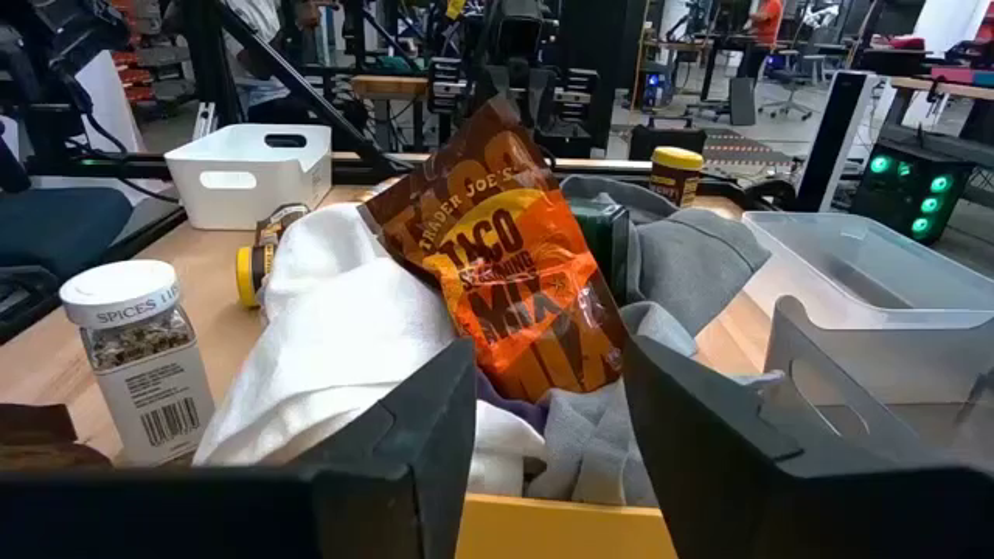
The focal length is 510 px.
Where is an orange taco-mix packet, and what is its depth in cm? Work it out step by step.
Position in the image: (513, 272)
Edge pixels: (448, 310), (578, 223)
Size in the image = √((578 − 448)² + (310 − 223)²) = 156 px
Real size ≈ 6.2 cm
Distance = focal length × real size ÷ size in the image = 510 × 6.2 ÷ 156 = 20.3 cm
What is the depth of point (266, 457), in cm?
16.2
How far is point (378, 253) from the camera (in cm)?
21.3
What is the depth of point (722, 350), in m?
0.382
